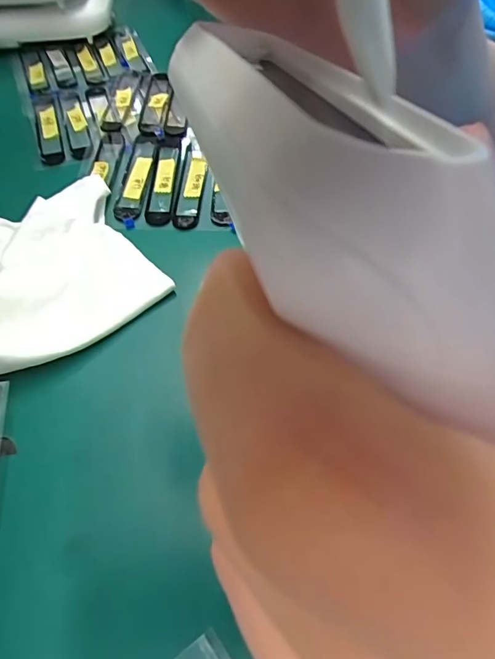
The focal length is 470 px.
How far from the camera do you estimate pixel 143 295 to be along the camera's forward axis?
23.9cm

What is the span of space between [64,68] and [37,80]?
0.083 ft

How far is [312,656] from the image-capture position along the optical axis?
0.429ft

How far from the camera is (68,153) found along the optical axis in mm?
307

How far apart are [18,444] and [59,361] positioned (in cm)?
3.9

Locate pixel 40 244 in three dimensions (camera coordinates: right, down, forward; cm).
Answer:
(-11.0, -4.5, 25.2)

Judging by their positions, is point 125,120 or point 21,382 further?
point 125,120

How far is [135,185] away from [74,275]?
81 millimetres

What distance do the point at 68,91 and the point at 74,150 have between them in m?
0.070

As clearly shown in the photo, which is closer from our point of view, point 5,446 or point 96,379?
point 5,446

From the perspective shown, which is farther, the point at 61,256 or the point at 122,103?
the point at 122,103

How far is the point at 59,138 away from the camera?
0.313m

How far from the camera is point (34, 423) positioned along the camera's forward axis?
0.206 meters

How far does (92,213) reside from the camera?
266 mm

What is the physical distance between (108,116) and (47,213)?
0.098 meters

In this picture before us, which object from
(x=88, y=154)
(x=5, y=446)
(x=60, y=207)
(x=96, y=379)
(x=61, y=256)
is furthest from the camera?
(x=88, y=154)

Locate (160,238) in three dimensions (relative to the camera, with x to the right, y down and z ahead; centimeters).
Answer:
(-5.0, -5.3, 27.3)

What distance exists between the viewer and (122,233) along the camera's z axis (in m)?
0.271

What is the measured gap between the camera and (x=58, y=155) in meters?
0.305

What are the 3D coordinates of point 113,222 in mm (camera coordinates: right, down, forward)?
(-77, -62, 273)

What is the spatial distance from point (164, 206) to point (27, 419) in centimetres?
14.5

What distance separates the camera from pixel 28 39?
37.0 cm

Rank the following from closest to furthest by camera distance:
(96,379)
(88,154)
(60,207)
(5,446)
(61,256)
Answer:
(5,446)
(96,379)
(61,256)
(60,207)
(88,154)
